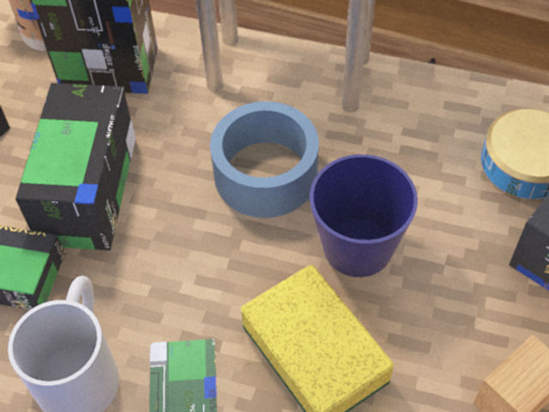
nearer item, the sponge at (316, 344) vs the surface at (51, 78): sponge at (316, 344)
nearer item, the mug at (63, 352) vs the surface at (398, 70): mug at (63, 352)
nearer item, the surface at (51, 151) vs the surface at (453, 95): surface at (51, 151)
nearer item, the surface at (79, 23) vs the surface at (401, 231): surface at (401, 231)
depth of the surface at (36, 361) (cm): 69.9
